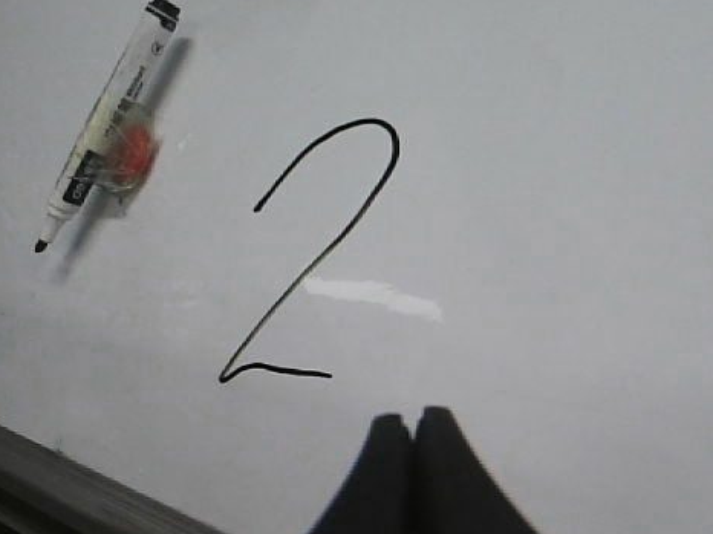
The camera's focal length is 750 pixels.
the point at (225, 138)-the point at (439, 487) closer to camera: the point at (439, 487)
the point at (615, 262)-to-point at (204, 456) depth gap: 0.08 metres
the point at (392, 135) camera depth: 0.31 metres
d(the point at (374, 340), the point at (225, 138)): 0.13 metres
